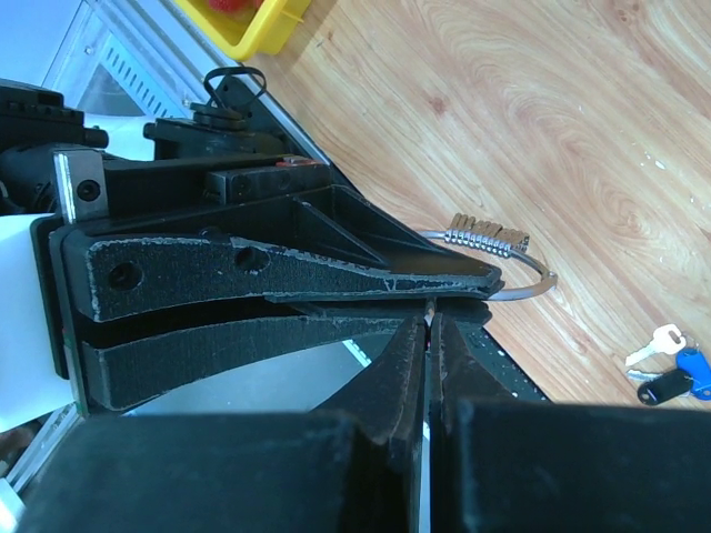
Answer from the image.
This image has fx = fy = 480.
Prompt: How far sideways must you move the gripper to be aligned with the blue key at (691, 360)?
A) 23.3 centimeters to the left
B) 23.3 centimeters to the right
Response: B) 23.3 centimeters to the right

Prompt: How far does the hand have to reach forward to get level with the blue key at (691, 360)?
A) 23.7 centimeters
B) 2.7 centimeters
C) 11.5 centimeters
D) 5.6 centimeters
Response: C) 11.5 centimeters

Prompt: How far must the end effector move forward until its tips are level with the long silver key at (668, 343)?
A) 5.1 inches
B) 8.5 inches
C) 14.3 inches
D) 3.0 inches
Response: A) 5.1 inches

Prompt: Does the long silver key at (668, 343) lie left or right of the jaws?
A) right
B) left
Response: A) right

